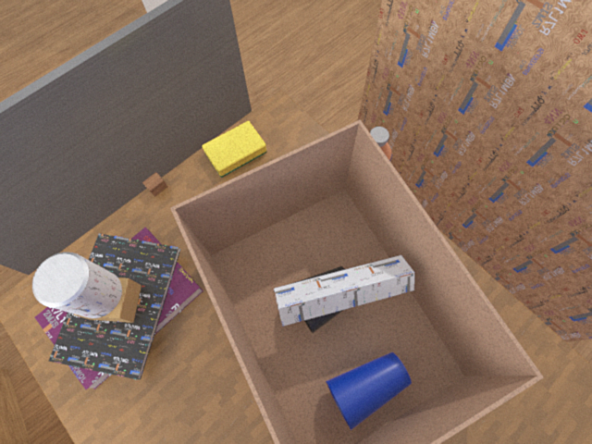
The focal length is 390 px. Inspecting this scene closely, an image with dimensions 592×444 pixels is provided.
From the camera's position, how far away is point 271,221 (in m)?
0.735

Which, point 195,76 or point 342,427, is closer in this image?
point 342,427

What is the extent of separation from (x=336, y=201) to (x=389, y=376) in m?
0.333

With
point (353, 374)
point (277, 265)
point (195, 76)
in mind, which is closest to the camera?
point (353, 374)

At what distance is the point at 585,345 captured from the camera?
1.316 meters

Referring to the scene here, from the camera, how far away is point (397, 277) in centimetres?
57.3

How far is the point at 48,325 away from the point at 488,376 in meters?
0.706

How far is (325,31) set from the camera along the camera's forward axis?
1.859 m

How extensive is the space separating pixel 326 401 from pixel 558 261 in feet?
2.598

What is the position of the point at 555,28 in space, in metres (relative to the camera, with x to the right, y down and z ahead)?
(0.446, -0.333, 0.673)

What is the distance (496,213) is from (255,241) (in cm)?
74.8

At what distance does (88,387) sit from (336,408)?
400 mm

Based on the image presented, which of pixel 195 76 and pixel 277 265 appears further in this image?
pixel 195 76

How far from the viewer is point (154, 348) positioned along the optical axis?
2.217 ft

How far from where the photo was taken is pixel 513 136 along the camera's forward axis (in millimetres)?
891

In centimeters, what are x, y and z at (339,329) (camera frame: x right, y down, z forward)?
(7.4, 18.7, 67.8)

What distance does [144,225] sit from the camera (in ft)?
2.497

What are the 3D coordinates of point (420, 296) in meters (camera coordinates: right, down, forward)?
(0.212, 0.127, 0.666)

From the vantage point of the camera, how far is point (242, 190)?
57.7cm

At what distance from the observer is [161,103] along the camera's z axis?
88.0 centimetres

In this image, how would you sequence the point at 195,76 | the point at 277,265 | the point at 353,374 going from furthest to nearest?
the point at 195,76
the point at 277,265
the point at 353,374

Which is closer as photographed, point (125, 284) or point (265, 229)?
point (125, 284)

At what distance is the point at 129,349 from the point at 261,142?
44.5 centimetres
